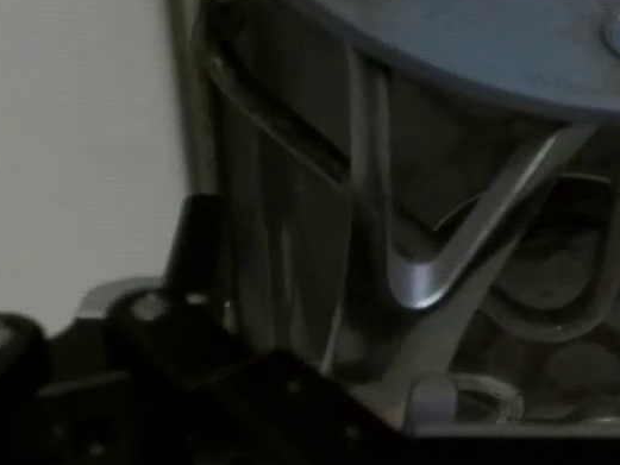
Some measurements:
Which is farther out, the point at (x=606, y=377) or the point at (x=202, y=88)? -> the point at (x=606, y=377)
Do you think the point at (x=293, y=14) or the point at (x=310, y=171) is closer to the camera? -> the point at (x=293, y=14)
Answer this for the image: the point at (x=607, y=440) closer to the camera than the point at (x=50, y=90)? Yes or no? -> yes
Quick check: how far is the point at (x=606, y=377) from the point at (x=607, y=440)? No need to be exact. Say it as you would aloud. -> twenty centimetres
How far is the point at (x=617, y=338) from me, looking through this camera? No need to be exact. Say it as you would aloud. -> twenty-seven centimetres
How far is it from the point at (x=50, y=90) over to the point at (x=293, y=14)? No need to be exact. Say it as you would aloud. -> seven centimetres
